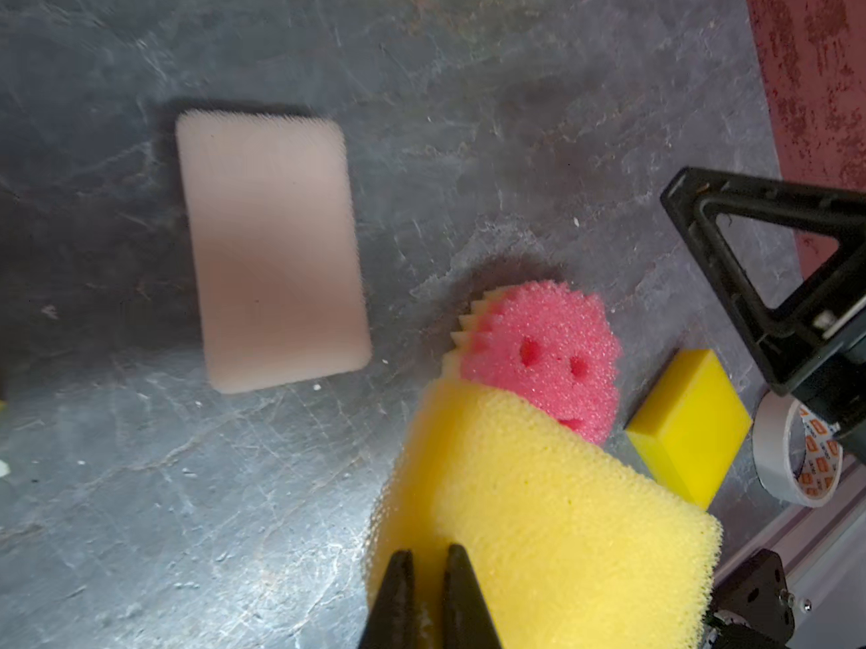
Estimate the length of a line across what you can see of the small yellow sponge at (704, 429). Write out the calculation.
Actual size ≈ 7.7 cm
Edge pixels: (650, 393), (737, 452)
Size in the image = √((737 − 650)² + (452 − 393)²) = 105 px
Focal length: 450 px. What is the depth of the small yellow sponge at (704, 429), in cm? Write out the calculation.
Distance from the camera = focal length × actual size ÷ size in the image = 450 × 7.7 ÷ 105 = 33.0 cm
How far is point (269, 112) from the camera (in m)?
0.23
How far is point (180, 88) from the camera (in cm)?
20.9
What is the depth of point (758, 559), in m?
0.37
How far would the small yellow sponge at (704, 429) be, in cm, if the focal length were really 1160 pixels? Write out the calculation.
Distance from the camera = focal length × actual size ÷ size in the image = 1160 × 7.7 ÷ 105 = 85.1 cm
